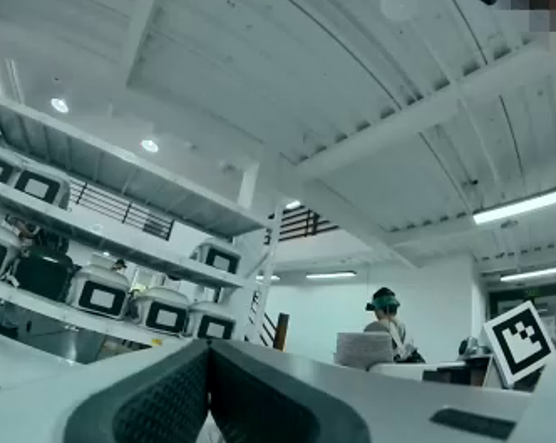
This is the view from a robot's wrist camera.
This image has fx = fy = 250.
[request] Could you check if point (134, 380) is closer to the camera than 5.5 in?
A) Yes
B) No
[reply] A
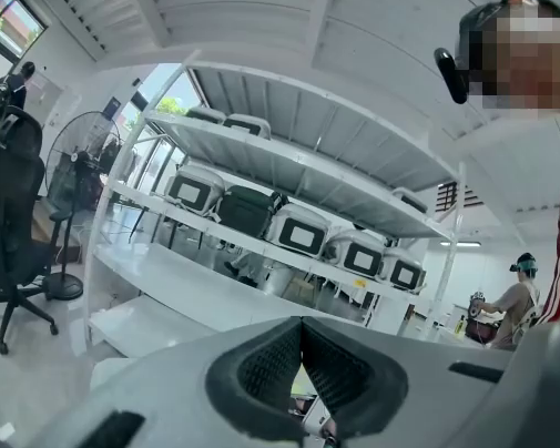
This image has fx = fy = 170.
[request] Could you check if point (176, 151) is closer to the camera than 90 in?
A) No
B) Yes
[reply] A
